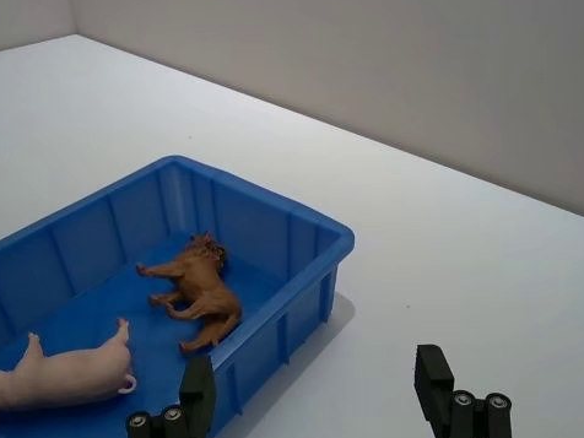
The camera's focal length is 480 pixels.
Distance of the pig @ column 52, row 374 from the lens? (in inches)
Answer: 10.7 in
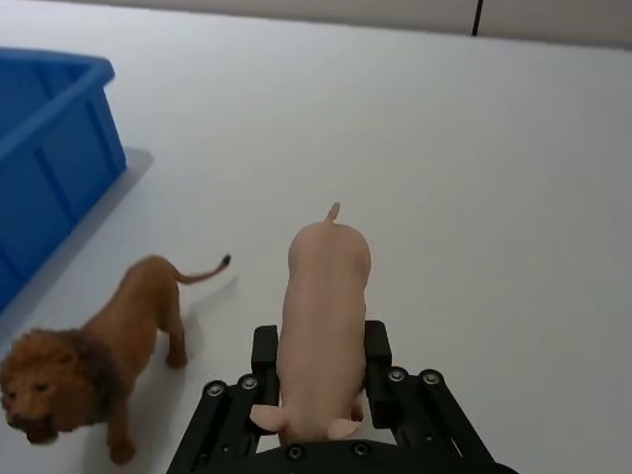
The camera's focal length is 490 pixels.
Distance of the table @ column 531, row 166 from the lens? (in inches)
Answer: 12.5 in
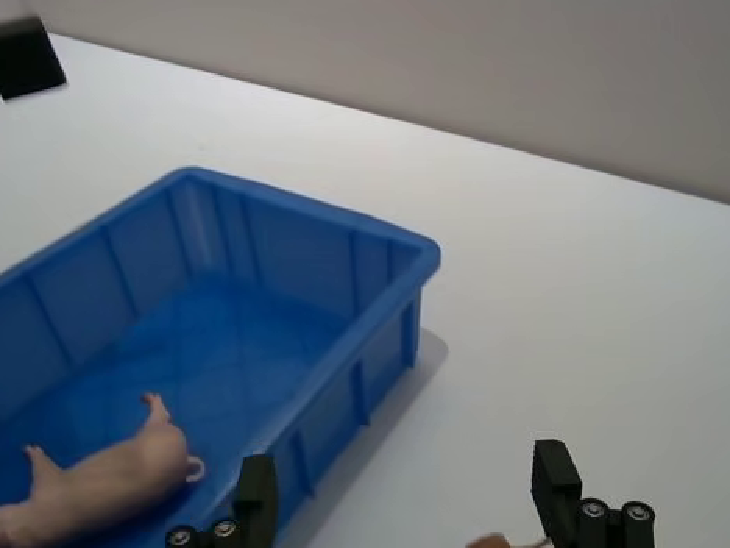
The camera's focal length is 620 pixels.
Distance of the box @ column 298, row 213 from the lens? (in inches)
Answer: 13.4 in
